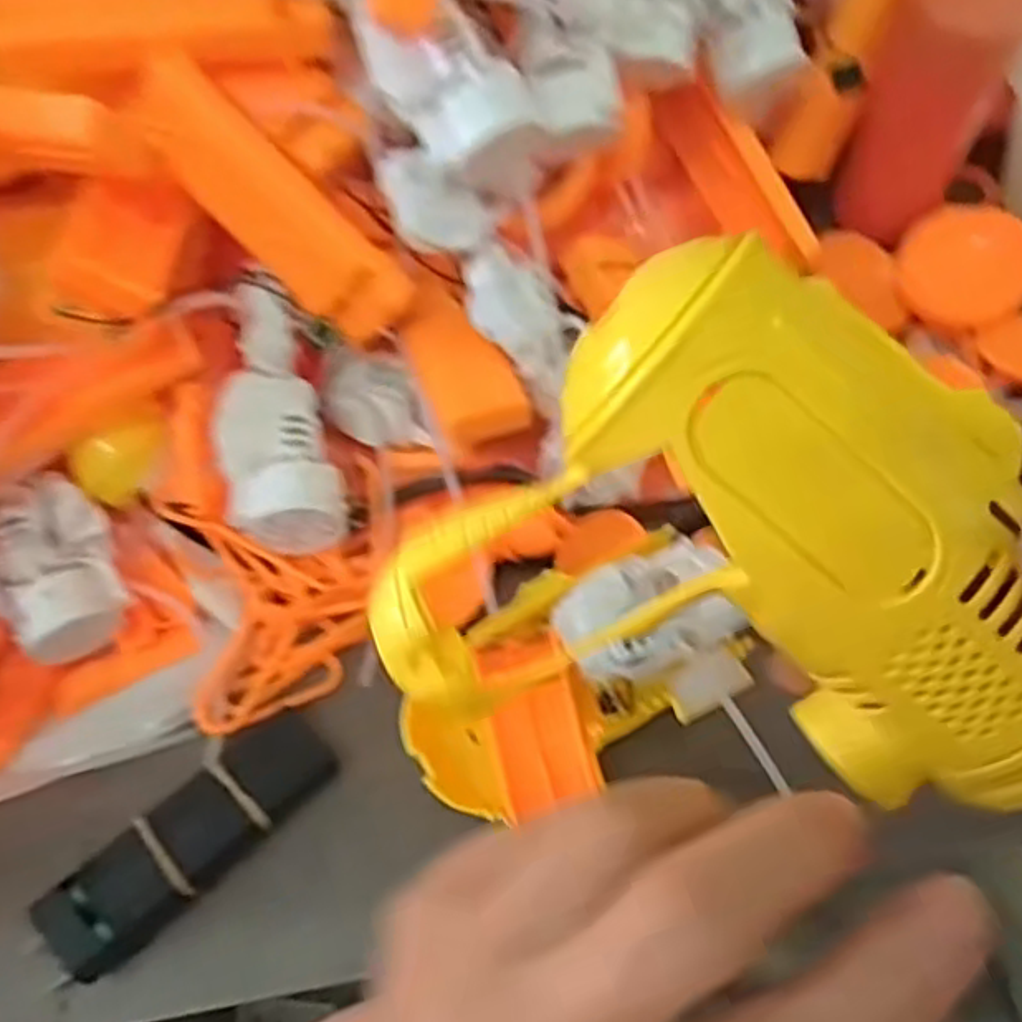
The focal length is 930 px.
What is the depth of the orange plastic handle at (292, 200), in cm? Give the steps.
Opposite edges: (142, 83), (395, 327)
Actual size ≈ 12.6 cm
Size in the image = √((395 - 142)² + (327 - 83)²) = 351 px
Depth = focal length · actual size / size in the image = 930 · 12.6 / 351 = 33.4 cm
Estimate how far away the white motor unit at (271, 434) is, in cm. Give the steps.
Opposite edges: (241, 281), (310, 556)
Actual size ≈ 10.6 cm
Size in the image = √((310 - 241)² + (556 - 281)²) = 284 px
Depth = focal length · actual size / size in the image = 930 · 10.6 / 284 = 34.7 cm
